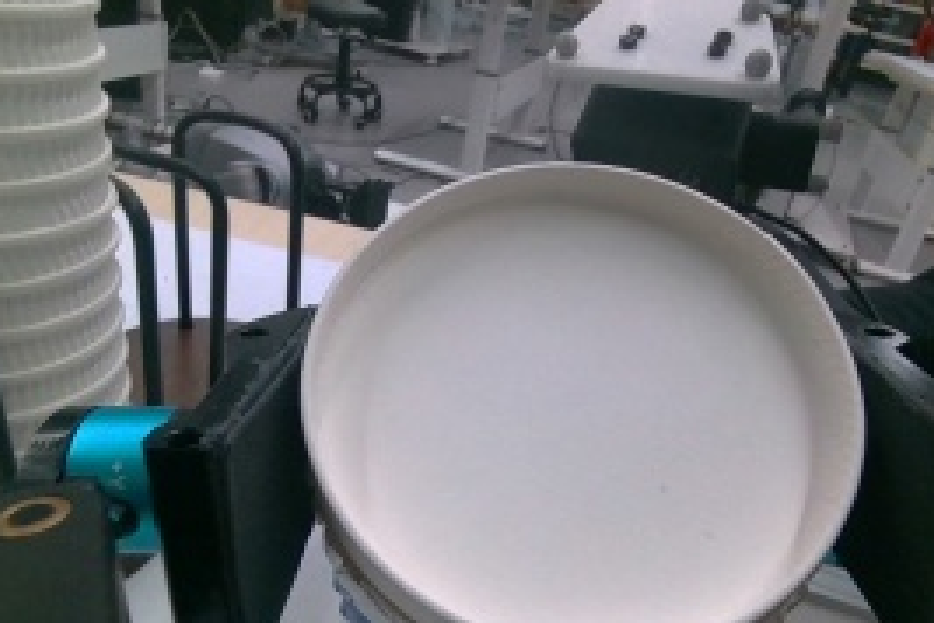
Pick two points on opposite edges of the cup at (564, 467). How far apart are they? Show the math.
Actual size ≈ 5.8 cm
Opposite edges: (313, 467), (858, 467)
Apparent size = 858 - 313 = 545 px
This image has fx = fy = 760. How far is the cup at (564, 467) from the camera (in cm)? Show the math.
Distance from the camera = focal length * actual size / apparent size = 760 * 5.8 / 545 = 8.1 cm
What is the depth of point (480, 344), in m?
0.092
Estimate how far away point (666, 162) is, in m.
0.182
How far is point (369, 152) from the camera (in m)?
2.923
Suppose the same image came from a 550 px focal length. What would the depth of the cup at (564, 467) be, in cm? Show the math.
Distance from the camera = focal length * actual size / apparent size = 550 * 5.8 / 545 = 5.9 cm
